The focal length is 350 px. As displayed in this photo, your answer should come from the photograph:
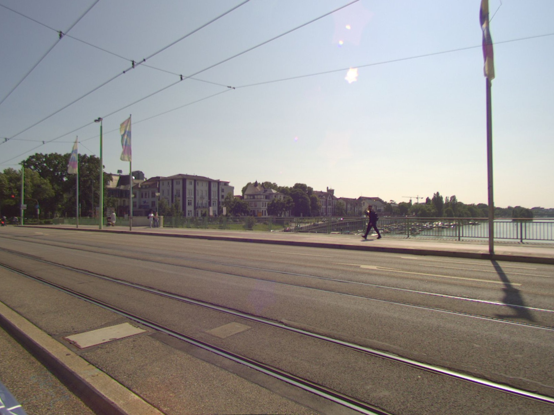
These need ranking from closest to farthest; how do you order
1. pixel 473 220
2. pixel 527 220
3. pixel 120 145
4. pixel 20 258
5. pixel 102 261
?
1. pixel 102 261
2. pixel 20 258
3. pixel 527 220
4. pixel 473 220
5. pixel 120 145

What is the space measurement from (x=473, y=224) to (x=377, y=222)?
4391 mm

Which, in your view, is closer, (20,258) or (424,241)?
(20,258)

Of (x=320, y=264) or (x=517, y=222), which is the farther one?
(x=517, y=222)

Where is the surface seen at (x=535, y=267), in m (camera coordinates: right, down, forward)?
(7.59, 1.72, 10.56)

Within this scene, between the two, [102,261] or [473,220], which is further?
[473,220]

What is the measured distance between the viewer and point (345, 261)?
11.4 meters

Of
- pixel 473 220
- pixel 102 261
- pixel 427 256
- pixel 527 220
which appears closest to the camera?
pixel 102 261

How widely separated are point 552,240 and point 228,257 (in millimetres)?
13912

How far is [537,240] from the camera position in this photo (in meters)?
15.9

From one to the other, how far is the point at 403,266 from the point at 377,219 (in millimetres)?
8444

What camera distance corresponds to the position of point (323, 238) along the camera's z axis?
20106 millimetres

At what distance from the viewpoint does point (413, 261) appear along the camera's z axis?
11.7m

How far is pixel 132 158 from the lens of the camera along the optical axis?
2956 cm

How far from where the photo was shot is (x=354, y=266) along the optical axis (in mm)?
10197

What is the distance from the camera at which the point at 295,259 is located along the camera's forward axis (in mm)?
12081

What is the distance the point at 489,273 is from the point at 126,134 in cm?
2827

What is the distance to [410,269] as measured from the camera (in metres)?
9.59

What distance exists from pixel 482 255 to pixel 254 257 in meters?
7.97

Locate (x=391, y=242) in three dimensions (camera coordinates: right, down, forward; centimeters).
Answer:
(543, 164, 1676)

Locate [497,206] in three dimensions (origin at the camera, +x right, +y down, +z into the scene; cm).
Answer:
(798, -2, 1295)

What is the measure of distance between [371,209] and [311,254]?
6302mm

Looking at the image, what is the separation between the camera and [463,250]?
1337 cm
